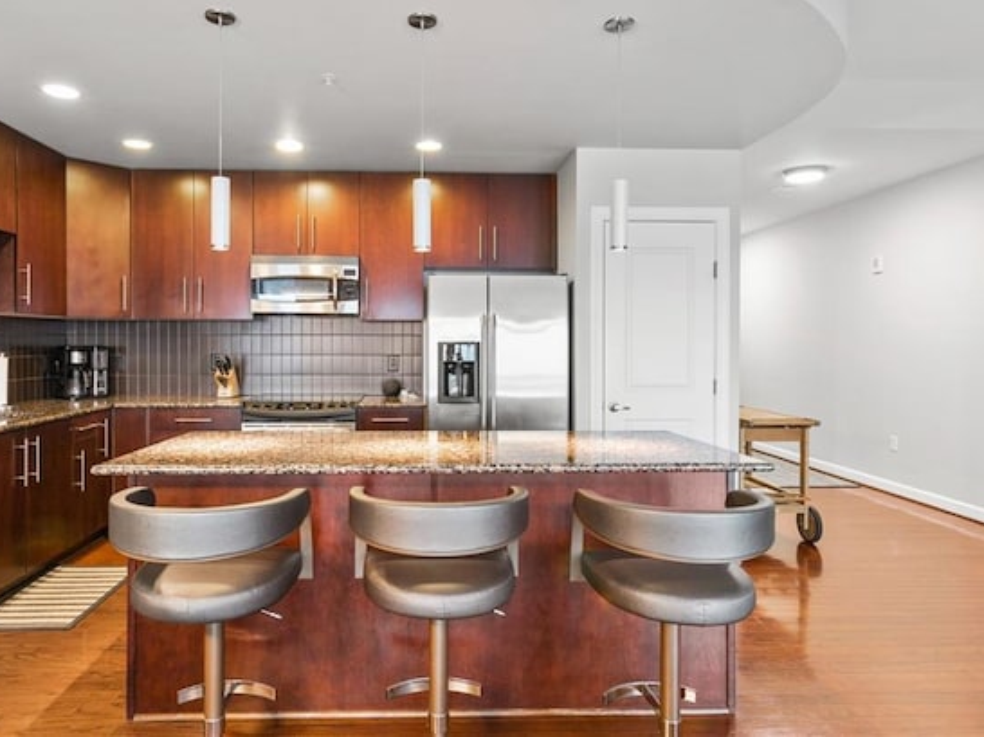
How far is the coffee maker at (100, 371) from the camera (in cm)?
433.2
